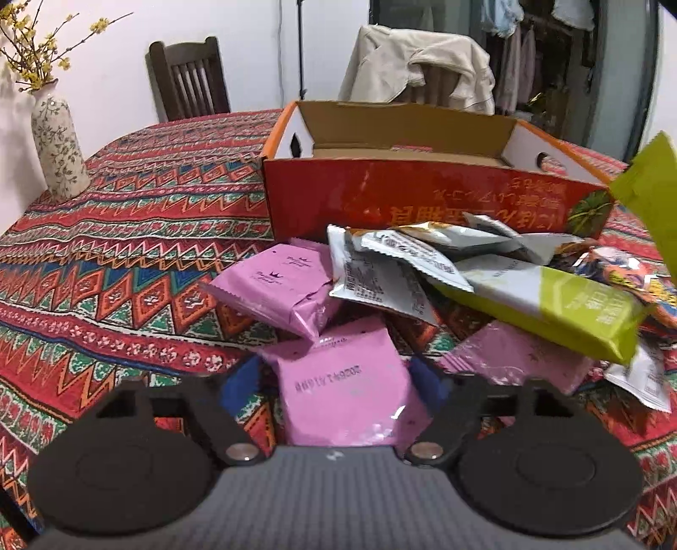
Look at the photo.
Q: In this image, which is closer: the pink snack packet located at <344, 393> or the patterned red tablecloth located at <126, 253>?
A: the pink snack packet
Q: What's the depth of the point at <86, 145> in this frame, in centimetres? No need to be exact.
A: 47 centimetres
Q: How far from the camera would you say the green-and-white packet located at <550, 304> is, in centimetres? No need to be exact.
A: 13 centimetres
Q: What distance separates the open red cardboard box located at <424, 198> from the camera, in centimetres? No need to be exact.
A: 21 centimetres
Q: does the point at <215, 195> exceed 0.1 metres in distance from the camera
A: yes
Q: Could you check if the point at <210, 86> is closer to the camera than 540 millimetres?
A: no
